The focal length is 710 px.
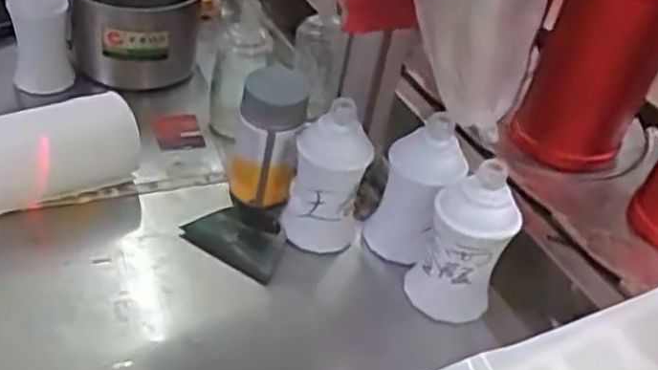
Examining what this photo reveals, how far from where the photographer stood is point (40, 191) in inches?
21.71

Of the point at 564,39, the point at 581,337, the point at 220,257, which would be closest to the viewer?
the point at 581,337

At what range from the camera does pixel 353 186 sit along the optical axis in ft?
1.776

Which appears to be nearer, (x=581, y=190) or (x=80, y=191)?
(x=80, y=191)

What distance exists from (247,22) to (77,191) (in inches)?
7.98

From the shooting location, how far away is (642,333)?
0.464 meters

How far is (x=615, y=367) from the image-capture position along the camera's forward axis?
440 mm

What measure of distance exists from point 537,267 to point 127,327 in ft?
1.075

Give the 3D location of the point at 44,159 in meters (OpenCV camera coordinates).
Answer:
(-0.235, -0.022, 0.559)

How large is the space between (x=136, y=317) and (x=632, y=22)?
0.439m

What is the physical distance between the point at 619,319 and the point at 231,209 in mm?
284

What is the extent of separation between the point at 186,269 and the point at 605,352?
11.12 inches

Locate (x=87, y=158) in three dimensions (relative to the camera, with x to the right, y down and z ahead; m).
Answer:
(-0.200, -0.023, 0.566)

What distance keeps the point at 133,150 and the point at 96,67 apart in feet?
0.557

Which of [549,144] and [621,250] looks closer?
[621,250]

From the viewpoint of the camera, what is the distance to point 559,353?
44.0 cm

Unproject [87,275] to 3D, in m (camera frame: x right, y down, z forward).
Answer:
(-0.179, 0.067, 0.503)

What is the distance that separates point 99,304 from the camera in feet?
1.581

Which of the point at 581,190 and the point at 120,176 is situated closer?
the point at 120,176

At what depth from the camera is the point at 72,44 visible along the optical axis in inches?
28.37

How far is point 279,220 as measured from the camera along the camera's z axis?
0.588 metres

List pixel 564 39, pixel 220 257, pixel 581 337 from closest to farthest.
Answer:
1. pixel 581 337
2. pixel 220 257
3. pixel 564 39

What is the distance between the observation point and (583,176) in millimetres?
670
